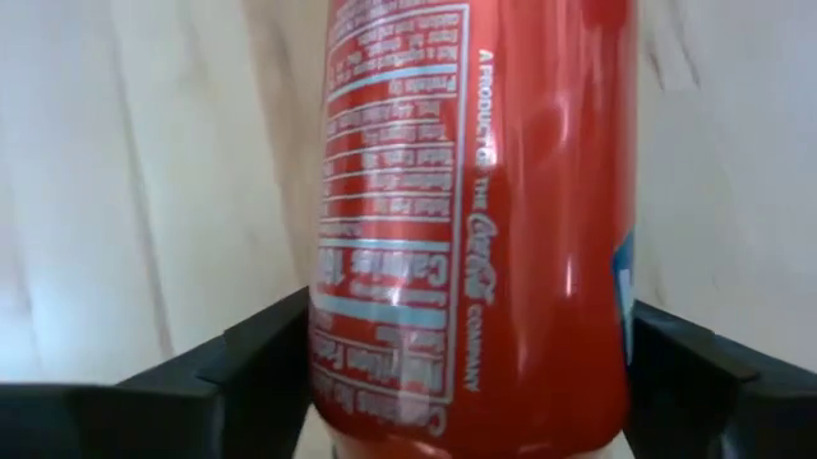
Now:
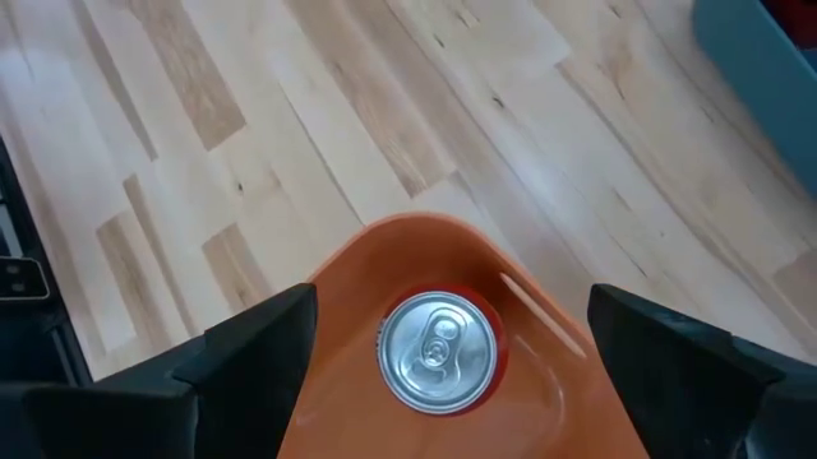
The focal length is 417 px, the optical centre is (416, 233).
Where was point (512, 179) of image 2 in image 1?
out of view
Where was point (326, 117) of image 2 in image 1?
[169, 172]
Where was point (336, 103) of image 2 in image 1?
[209, 141]
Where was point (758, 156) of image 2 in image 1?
out of view
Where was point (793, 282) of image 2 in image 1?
out of view
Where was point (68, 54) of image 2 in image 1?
out of view
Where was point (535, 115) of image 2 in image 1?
hidden
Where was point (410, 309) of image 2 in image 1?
out of view
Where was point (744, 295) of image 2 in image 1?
out of view
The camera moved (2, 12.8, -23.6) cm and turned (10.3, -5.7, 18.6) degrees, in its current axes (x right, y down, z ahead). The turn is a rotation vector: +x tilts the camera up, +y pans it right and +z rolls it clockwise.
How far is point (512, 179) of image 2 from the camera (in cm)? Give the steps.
In image 1: out of view, so can't triangulate
Depth by eye: about 32.5 cm
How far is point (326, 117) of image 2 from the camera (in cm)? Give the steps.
In image 1: (169, 172)
Lens distortion: small
Without the rotation = (169, 172) rotated by (-10.3, 5.7, -18.6) degrees = (226, 319)
Disparity in y = 319 - 117 = 202 px
Pixels from centre = 319 - 233 = 86 px
Depth = (focal length * move down - pixels from centre * move ahead) / disparity = (417 * 12.8 - 86 * (-23.6)) / 202 = (5337.6 - (-2029.6)) / 202 = 7367.2 / 202 = 36.5 cm
